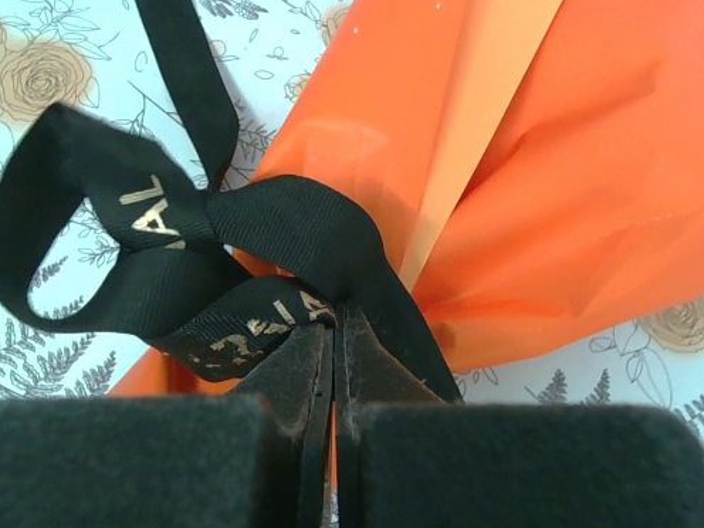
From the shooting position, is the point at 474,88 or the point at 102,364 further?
the point at 102,364

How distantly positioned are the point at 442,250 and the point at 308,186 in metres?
0.052

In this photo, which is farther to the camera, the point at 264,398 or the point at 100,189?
the point at 100,189

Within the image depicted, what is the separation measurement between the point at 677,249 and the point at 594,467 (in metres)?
0.176

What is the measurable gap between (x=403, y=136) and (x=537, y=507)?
0.158 metres

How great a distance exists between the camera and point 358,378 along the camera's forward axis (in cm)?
9.2

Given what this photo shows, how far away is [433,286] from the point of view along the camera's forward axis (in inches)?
6.88

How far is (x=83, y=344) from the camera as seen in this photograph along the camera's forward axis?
0.211m

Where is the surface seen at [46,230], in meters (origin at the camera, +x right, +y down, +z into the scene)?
(-0.090, -0.010, 0.162)

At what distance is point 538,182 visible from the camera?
0.177 m

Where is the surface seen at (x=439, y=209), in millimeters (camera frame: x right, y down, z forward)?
(27, -17, 174)

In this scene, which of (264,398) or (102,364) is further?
(102,364)

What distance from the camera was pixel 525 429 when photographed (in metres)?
0.034

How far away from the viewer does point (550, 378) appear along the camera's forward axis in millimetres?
225

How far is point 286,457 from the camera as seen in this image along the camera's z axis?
4.4 cm

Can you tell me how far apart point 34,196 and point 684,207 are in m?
0.200

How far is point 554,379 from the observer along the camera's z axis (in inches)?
8.85

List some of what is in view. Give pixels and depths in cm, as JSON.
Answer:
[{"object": "ribbon", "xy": [172, 44], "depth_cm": 24.7}, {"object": "paper", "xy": [625, 144], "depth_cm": 18.3}]
